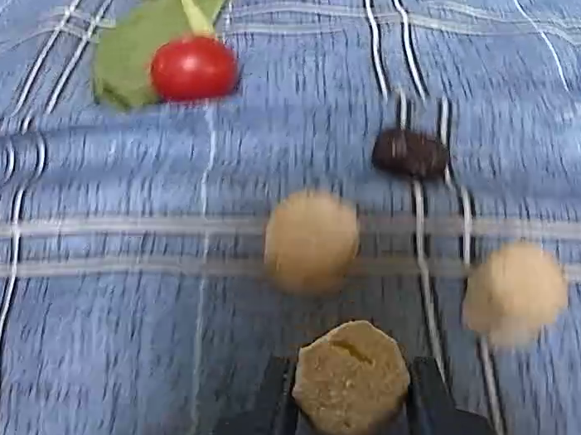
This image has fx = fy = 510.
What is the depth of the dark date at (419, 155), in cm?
17.7
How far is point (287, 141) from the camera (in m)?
0.18
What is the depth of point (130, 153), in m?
0.17
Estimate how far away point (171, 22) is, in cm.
21.6
